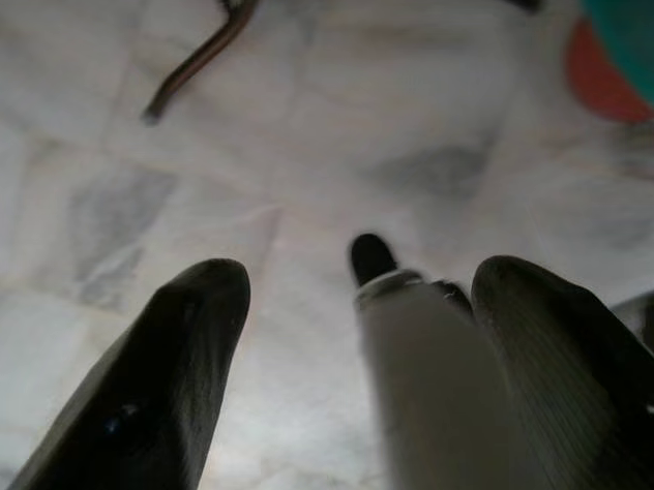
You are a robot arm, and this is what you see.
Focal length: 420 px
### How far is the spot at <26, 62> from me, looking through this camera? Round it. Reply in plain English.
The spot at <26, 62> is at a depth of 81 centimeters.

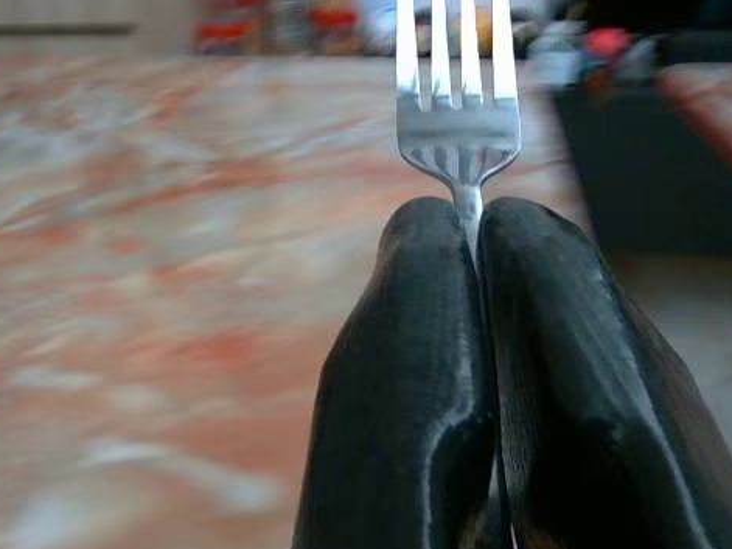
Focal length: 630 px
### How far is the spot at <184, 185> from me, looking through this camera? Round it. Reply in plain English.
The spot at <184, 185> is at a depth of 45 centimeters.

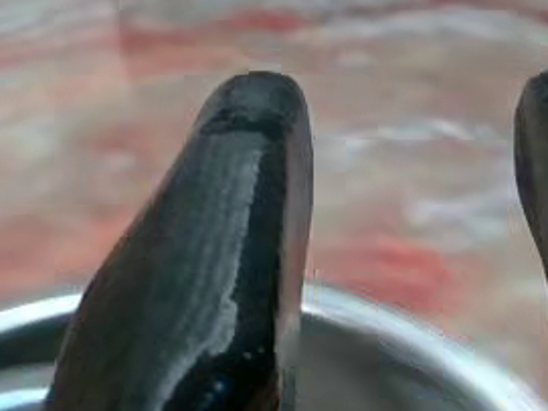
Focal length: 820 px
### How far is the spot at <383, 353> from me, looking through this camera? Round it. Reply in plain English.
The spot at <383, 353> is at a depth of 17 centimeters.

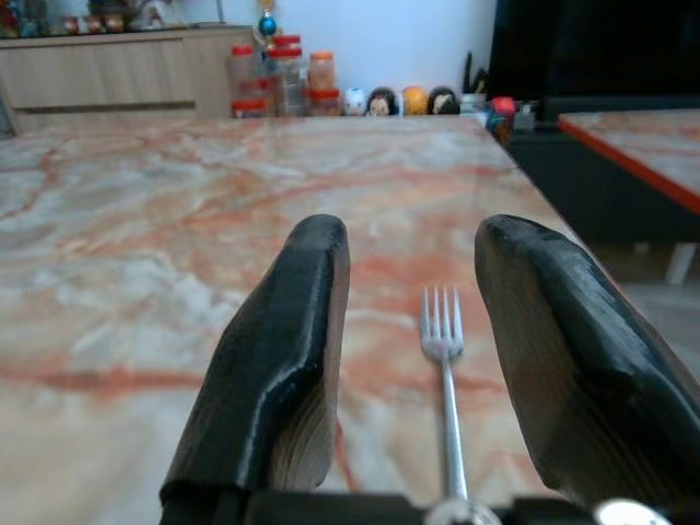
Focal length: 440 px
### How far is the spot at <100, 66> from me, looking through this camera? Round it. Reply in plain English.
The spot at <100, 66> is at a depth of 116 centimeters.

